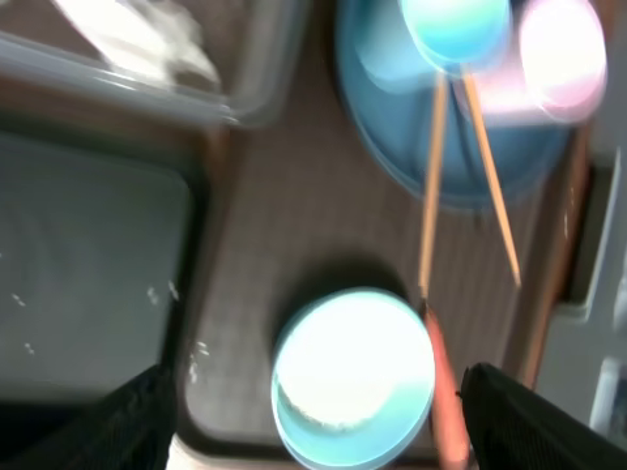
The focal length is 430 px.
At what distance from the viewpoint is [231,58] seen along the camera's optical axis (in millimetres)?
290

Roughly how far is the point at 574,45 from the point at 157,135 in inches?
11.43

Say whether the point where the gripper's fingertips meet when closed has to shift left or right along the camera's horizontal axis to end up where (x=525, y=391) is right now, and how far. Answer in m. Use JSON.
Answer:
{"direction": "right", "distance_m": 0.039}

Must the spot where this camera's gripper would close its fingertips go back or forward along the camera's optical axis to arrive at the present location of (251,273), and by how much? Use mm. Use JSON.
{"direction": "forward", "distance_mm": 208}

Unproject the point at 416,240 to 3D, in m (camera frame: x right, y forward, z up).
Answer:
(0.084, 0.347, -0.005)

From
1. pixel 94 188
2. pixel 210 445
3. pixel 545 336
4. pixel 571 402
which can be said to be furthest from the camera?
pixel 545 336

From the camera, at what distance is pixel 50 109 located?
0.26m

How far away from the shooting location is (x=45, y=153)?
0.26 m

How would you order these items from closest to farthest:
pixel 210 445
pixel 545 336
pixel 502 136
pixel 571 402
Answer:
pixel 210 445 → pixel 502 136 → pixel 571 402 → pixel 545 336

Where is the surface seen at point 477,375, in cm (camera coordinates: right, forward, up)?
(3.4, 8.8, -2.9)

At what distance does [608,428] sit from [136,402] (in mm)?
405

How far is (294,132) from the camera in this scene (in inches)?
12.11

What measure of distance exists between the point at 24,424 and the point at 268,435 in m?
0.16

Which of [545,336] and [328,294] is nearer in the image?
[328,294]

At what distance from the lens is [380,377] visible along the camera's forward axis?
12.87 inches

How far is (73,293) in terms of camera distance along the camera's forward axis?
0.871ft

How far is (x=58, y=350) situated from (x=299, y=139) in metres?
0.21

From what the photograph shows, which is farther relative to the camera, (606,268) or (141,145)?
(606,268)

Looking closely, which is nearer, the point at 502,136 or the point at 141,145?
the point at 141,145

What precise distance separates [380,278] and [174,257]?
15.7 centimetres

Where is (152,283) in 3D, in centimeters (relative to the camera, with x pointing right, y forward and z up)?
(-10.7, 28.1, -3.2)

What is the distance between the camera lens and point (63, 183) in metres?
0.26

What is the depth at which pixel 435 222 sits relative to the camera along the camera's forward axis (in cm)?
35.2

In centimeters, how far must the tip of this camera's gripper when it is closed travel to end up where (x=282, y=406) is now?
22.1

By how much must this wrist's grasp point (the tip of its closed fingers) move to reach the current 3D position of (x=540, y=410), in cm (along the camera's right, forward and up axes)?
(3.7, -2.6, 0.5)

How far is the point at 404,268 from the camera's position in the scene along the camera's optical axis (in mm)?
345

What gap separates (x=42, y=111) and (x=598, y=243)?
44.7cm
